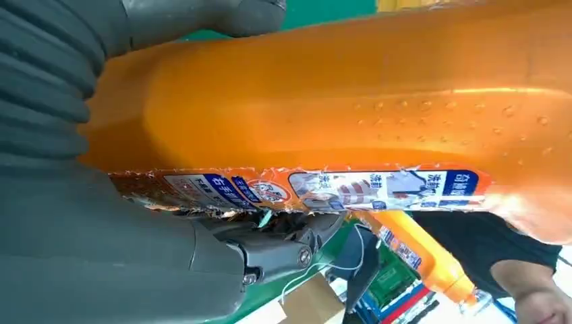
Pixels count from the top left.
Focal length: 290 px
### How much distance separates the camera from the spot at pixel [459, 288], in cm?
about 53.3 cm

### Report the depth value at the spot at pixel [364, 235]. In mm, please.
about 762 mm

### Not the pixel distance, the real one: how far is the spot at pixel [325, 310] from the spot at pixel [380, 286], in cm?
about 198.3 cm

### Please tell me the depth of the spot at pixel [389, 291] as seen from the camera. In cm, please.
about 251.5 cm

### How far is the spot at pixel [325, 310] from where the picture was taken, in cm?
about 81.2 cm

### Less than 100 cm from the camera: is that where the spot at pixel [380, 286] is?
no

